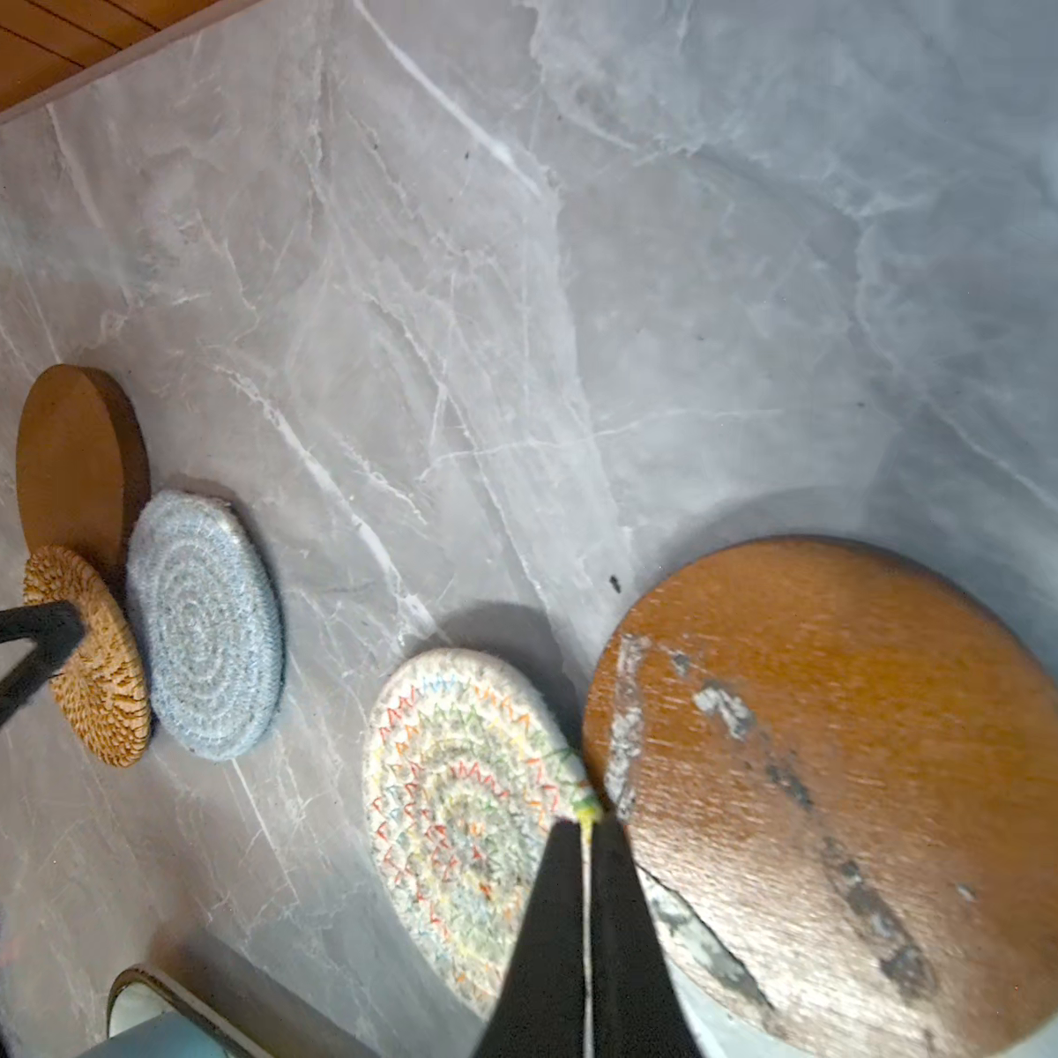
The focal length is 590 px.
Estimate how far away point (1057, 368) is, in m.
0.115
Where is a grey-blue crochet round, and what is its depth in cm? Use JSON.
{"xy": [201, 597], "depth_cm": 24.6}
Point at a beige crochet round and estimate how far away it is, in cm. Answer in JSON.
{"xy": [101, 677], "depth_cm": 27.9}
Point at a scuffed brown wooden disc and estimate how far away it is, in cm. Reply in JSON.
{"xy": [842, 765], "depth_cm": 12.7}
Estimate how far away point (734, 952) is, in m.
0.142
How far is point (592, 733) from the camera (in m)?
0.158
